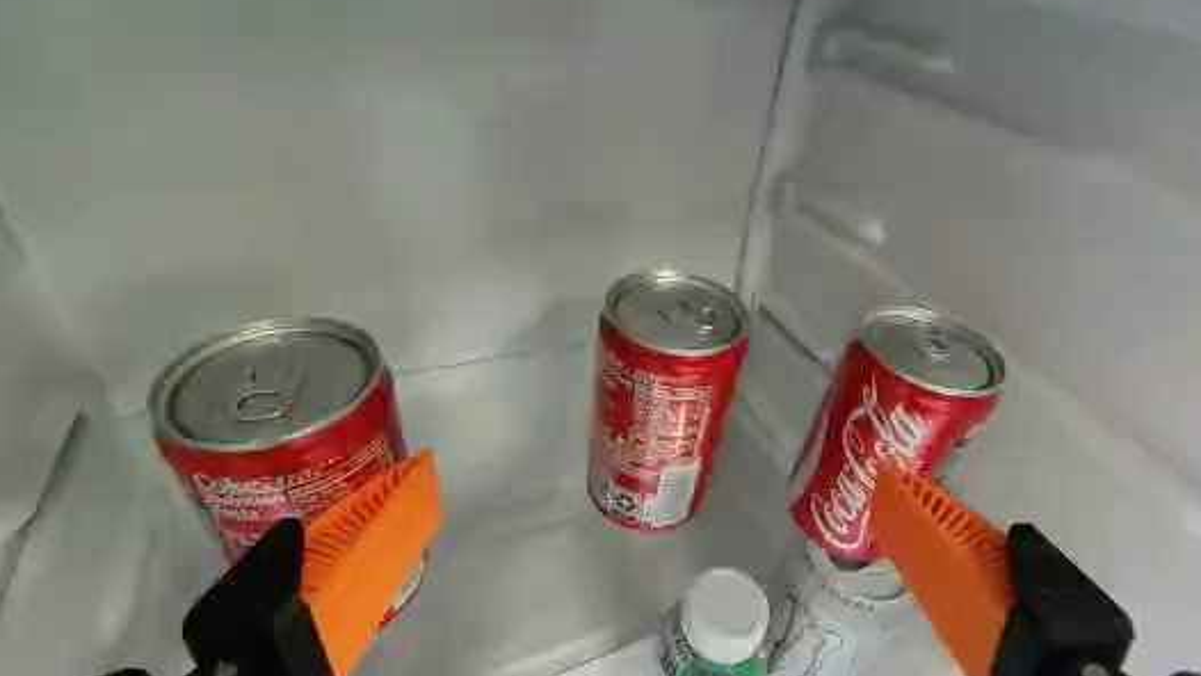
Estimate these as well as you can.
Which is the far one, the green-capped bottle or the red can at [661, 400]?
green-capped bottle
I'm about to grab the red can at [661, 400]. How wide is it? (in centimetres) Just the number.
5
Please, the length of the red can at [661, 400]? (in centimetres) Just the number.
10
The pale can at [823, 645] is how far from the camera? (in centimetres) Just the number.
27
